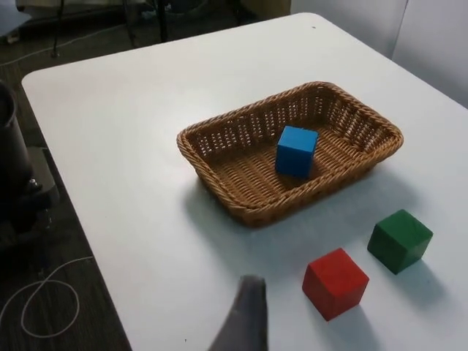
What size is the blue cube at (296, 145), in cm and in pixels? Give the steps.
Actual span ≈ 6.9 cm
Edges: (290, 175), (300, 128)
Apparent span = √((300 − 290)² + (175 − 128)²) = 48 px
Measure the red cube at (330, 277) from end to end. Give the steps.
Actual span ≈ 6.7 cm
Edges: (316, 260), (353, 306)
Apparent span = √((353 − 316)² + (306 − 260)²) = 59 px
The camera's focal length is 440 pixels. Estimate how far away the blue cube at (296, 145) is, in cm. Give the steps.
Distance from the camera = focal length × actual span / apparent span = 440 × 6.9 / 48 = 63.2 cm
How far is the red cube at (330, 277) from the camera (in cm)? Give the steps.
Distance from the camera = focal length × actual span / apparent span = 440 × 6.7 / 59 = 50.0 cm
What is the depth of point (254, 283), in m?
0.112
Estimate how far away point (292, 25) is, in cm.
104.7
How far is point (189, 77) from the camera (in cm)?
86.7
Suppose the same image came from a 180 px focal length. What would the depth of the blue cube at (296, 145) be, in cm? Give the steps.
Distance from the camera = focal length × actual span / apparent span = 180 × 6.9 / 48 = 25.9 cm
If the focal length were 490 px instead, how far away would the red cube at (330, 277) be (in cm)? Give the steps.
Distance from the camera = focal length × actual span / apparent span = 490 × 6.7 / 59 = 55.6 cm
